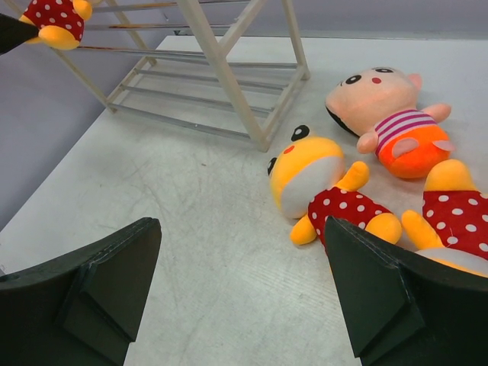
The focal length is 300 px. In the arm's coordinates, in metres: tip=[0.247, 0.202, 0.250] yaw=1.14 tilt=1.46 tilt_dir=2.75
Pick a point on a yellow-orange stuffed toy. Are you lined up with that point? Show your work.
Yellow-orange stuffed toy: pixel (450, 232)
Spot straight below the gripper: (319, 311)
Gap right in the image: about 0.141 m
Gap up in the image: about 0.050 m
Image right, in the arm's axes = (cos(yaw), sin(yaw)) = (cos(1.14), sin(1.14)) = (0.418, 0.909)
Image up, in the arm's axes = (-sin(yaw), cos(yaw)) = (-0.909, 0.418)
Move = gap right * image right + gap up * image up = 0.141 * (0.418, 0.909) + 0.050 * (-0.909, 0.418) = (0.013, 0.149) m
Target = tip + move = (0.247, 0.202) + (0.013, 0.149) = (0.260, 0.351) m
Length of the move = sqrt(0.013^2 + 0.149^2) = 0.150 m
Lined up (within 0.02 m)? 0.150 >= 0.02, so no
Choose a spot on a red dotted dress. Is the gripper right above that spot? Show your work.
Red dotted dress: pixel (456, 213)
Spot straight below the gripper: (319, 311)
Gap right in the image: about 0.153 m
Gap up in the image: about 0.068 m
Image right, in the arm's axes = (cos(yaw), sin(yaw)) = (cos(1.14), sin(1.14)) = (0.418, 0.909)
Image up, in the arm's axes = (-sin(yaw), cos(yaw)) = (-0.909, 0.418)
Move = gap right * image right + gap up * image up = 0.153 * (0.418, 0.909) + 0.068 * (-0.909, 0.418) = (0.002, 0.168) m
Target = tip + move = (0.247, 0.202) + (0.002, 0.168) = (0.249, 0.370) m
Length of the move = sqrt(0.002^2 + 0.168^2) = 0.168 m
Lined up (within 0.02 m)? 0.168 >= 0.02, so no
